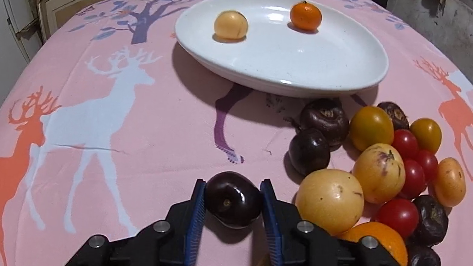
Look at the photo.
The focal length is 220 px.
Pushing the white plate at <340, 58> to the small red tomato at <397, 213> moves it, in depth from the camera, closer
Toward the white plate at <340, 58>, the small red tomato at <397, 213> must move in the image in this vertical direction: up.
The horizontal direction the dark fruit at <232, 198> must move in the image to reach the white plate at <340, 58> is right.
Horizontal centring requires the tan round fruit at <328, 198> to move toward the left.
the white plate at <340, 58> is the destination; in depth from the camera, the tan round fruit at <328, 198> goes farther
